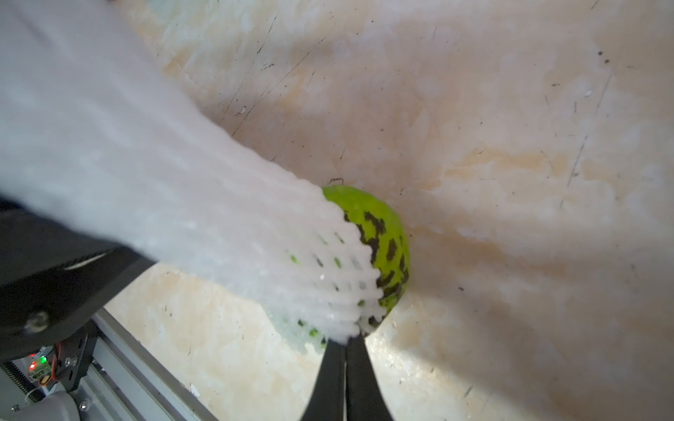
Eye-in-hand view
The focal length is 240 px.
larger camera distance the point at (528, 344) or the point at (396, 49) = the point at (396, 49)
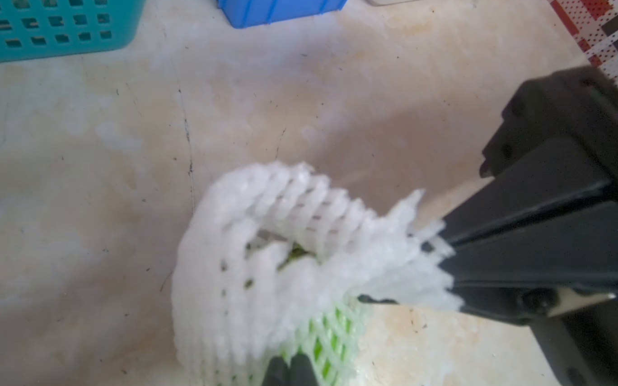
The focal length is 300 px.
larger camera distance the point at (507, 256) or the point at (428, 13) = the point at (428, 13)
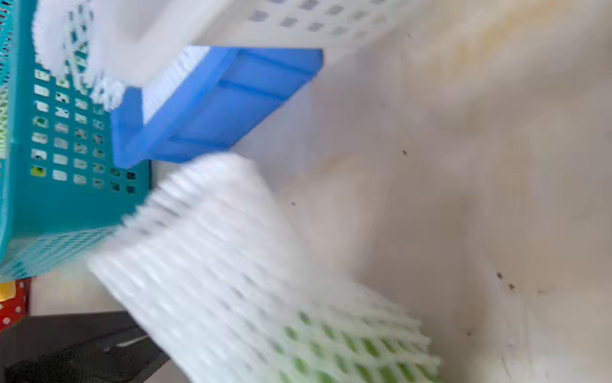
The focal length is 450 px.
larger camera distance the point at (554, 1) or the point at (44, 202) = the point at (44, 202)
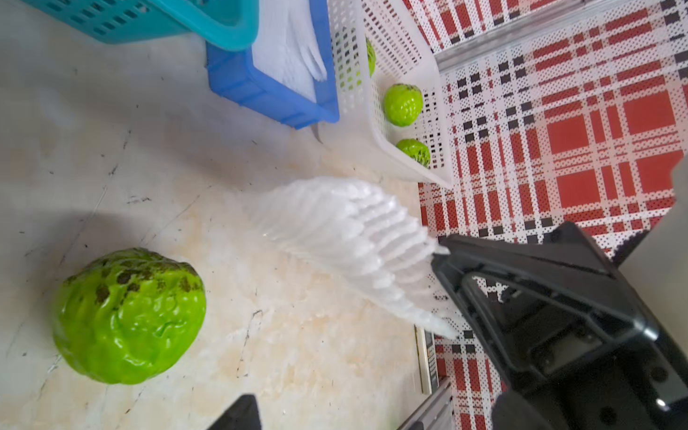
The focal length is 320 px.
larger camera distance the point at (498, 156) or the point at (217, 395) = the point at (498, 156)
